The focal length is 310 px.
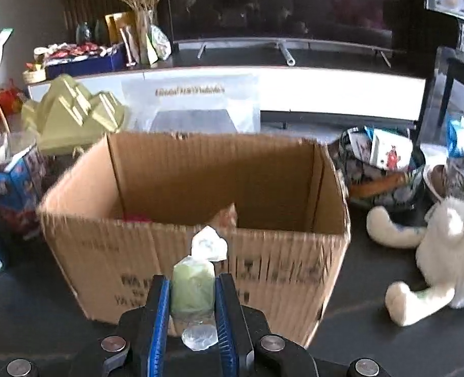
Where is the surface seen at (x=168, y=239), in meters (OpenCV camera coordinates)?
(-0.041, 0.033, 0.200)

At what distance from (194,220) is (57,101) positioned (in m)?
0.279

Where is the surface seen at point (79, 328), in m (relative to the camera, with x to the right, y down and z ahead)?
(-0.162, 0.151, 0.286)

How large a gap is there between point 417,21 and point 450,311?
150.6 centimetres

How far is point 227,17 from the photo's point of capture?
1.384 meters

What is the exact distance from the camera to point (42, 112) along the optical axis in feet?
1.374

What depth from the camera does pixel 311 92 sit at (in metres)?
1.297

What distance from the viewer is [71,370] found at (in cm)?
5.8

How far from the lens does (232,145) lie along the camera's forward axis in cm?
31.7

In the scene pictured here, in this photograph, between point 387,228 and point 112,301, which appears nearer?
point 112,301

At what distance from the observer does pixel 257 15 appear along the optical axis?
137.9 centimetres

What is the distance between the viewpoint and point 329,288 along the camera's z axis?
21.5cm

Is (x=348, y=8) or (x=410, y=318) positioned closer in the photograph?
(x=410, y=318)

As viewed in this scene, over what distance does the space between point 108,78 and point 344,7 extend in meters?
1.194

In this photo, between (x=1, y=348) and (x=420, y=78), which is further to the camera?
(x=420, y=78)

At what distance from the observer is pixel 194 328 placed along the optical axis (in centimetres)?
11.4

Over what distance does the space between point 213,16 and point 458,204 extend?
1417 mm
